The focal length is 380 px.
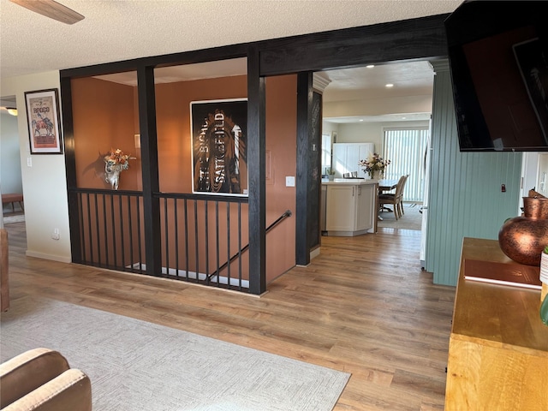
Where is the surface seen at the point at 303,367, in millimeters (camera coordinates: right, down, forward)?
(184, 1011, 2340)

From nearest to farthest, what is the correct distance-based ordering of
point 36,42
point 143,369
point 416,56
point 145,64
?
1. point 143,369
2. point 416,56
3. point 36,42
4. point 145,64

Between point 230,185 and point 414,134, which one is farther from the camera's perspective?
point 414,134

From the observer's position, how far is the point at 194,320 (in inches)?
119

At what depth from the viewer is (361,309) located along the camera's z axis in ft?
10.7

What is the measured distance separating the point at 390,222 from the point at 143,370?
21.5 feet

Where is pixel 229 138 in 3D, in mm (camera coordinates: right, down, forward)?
(-624, -933, 5211)

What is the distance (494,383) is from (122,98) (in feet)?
18.5

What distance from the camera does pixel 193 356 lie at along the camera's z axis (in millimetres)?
2471

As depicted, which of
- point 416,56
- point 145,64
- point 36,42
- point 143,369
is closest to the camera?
point 143,369

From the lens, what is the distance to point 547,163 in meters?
2.25

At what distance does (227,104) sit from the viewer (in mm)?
5156

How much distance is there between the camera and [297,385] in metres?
2.16

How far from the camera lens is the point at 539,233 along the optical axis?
162 cm

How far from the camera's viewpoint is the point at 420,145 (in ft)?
34.9

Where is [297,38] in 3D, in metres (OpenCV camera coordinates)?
(0.20, -1.39, 3.14)

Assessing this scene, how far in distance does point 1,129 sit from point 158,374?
9436mm

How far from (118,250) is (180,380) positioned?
3488mm

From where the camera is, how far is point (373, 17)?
2695 millimetres

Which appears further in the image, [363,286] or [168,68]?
[168,68]

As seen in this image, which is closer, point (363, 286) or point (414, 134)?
point (363, 286)

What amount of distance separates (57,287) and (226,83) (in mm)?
3249

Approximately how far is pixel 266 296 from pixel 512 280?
7.66ft
